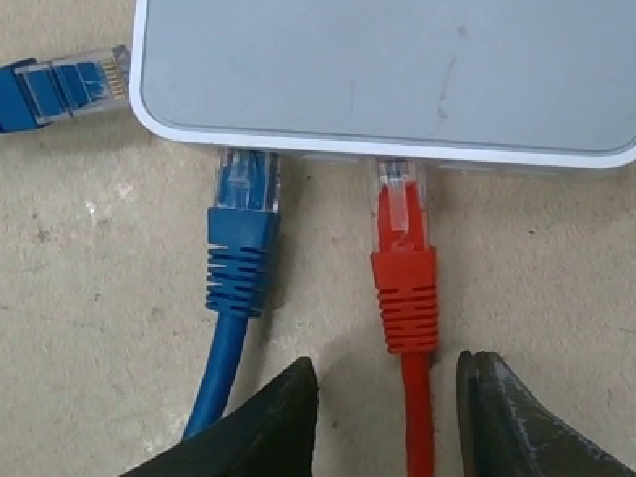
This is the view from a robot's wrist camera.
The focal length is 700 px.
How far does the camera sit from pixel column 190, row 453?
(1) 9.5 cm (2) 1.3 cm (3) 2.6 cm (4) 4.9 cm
(1)

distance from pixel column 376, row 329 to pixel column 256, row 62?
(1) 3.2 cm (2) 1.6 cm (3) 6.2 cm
(3)

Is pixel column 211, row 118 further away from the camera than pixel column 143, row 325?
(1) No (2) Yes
(1)

